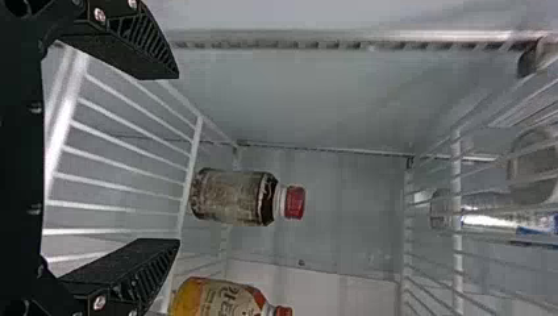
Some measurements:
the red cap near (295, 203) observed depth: 0.317 meters.
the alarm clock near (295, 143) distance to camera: No alarm clock in this image.
